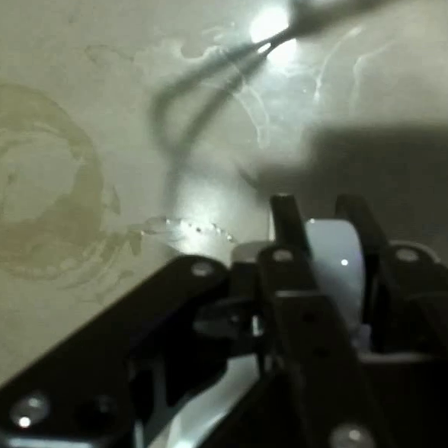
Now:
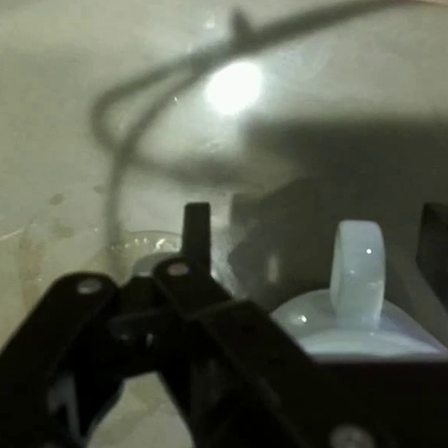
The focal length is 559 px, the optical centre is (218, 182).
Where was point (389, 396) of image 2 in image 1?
on the gripper
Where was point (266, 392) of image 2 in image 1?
on the gripper
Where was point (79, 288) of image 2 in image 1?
on the gripper
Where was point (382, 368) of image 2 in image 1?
on the gripper
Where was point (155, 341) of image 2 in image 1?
on the gripper
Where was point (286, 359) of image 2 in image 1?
on the gripper
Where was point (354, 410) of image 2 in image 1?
on the gripper
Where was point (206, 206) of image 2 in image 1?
moved
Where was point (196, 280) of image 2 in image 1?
on the gripper
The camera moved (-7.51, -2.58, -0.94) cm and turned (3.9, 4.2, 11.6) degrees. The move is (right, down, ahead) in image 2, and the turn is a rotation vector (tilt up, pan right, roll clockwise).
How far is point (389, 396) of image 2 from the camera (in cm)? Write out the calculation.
In image 1: it moves with the camera, so can't triangulate
Depth by eye ≈ 8.7 cm
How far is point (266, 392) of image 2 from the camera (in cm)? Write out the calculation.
In image 1: it moves with the camera, so can't triangulate
Depth by eye ≈ 7.8 cm
